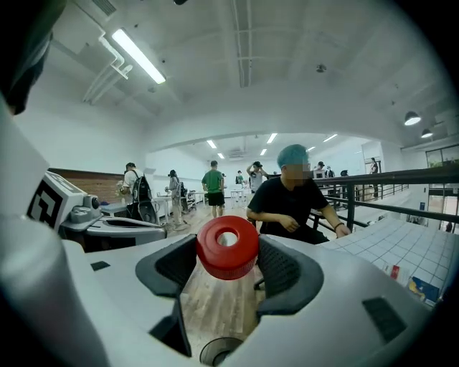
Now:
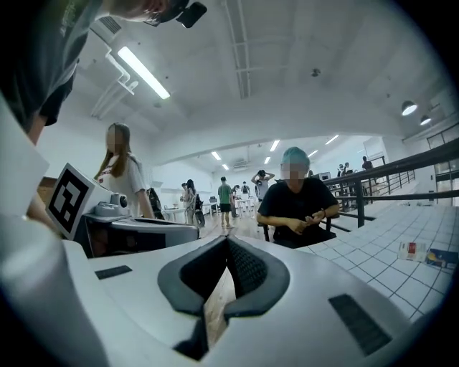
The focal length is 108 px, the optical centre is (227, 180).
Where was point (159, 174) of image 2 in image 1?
[152, 161]
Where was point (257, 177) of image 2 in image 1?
[252, 168]
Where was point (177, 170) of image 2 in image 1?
[171, 157]
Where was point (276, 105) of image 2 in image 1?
[277, 97]
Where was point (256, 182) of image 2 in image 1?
[250, 173]
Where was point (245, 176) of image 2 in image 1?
[240, 166]
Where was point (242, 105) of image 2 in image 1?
[242, 94]
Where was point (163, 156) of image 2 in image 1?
[156, 143]
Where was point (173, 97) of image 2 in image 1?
[169, 82]
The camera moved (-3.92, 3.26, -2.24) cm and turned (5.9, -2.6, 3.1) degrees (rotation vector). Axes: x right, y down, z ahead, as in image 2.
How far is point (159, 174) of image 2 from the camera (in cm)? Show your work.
Same point in image 1: (152, 161)
Lens distortion: too large to triangulate
Depth ≈ 298.0 cm
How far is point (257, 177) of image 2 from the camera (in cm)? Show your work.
Same point in image 1: (252, 168)
Lens distortion: small
With the camera's turn undone = (252, 168) rotated by (-5.9, 2.6, -3.1) degrees = (257, 178)
Disparity in y = 178 - 177 = 1 px, too small to triangulate
Depth ≈ 287.6 cm
